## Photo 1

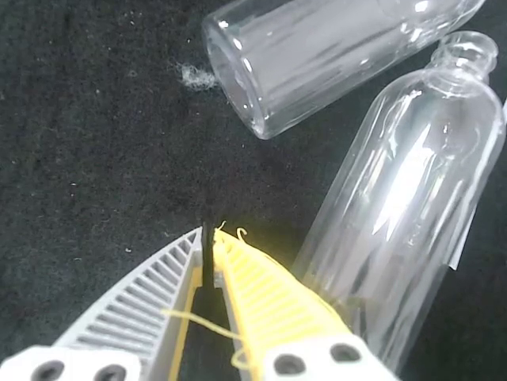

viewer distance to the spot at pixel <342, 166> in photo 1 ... 14 cm.
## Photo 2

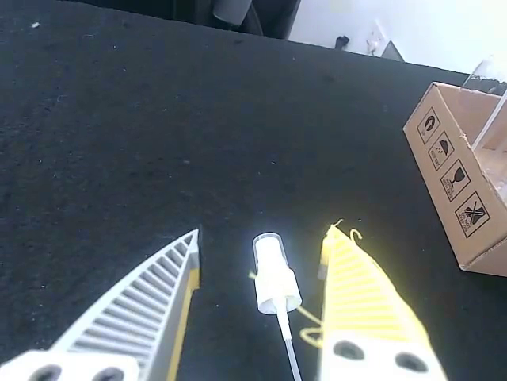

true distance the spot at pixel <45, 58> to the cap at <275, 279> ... 28 cm.
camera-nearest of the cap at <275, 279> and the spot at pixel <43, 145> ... The cap at <275, 279>.
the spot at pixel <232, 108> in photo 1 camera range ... 15 cm.
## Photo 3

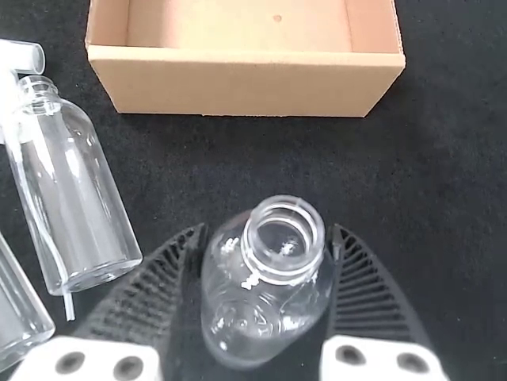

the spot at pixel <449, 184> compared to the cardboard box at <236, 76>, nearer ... The cardboard box at <236, 76>.
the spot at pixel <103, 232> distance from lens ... 17 cm.
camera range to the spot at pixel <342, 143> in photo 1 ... 15 cm.
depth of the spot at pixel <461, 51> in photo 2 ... 102 cm.
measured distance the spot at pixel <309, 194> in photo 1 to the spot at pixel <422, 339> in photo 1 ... 7 cm.
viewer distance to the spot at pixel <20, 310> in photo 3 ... 17 cm.
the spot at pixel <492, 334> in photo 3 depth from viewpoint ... 19 cm.
